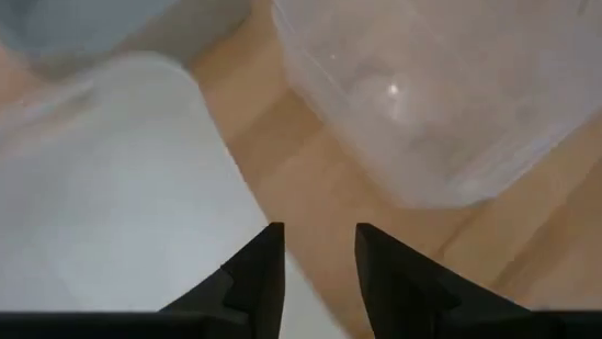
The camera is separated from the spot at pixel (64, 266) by 10.7 inches.
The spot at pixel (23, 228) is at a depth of 11.1 inches.
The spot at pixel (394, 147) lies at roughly 12.0 inches from the camera.
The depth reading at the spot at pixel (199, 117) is 12.3 inches.
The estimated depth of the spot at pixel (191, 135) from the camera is 12.1 inches.
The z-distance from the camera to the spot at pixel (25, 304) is 10.4 inches.
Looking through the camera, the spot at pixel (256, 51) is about 13.0 inches away.
